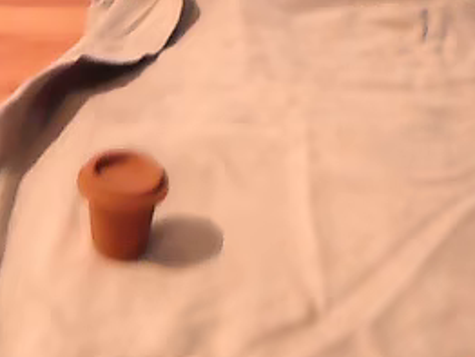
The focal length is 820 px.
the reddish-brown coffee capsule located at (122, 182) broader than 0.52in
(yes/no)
Yes

